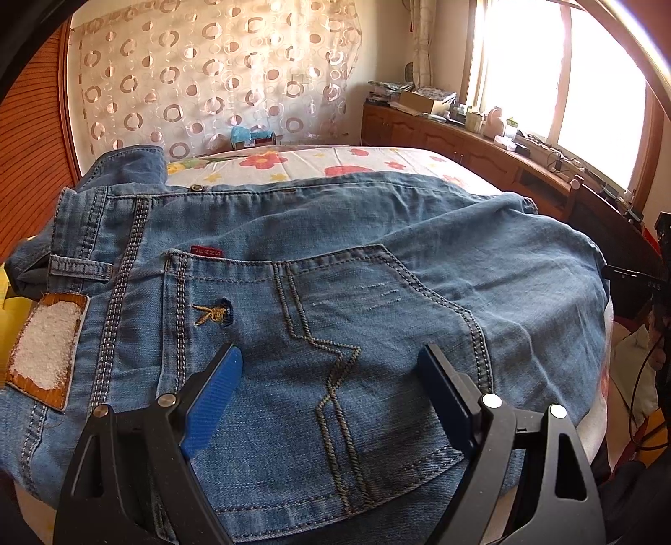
depth to the point at (305, 99) ... 162 centimeters
depth to the point at (145, 402) ... 9 centimeters
depth to the point at (238, 141) ... 159 centimeters
depth to the point at (500, 157) ... 103 centimeters
depth to the point at (149, 224) ... 14 centimeters
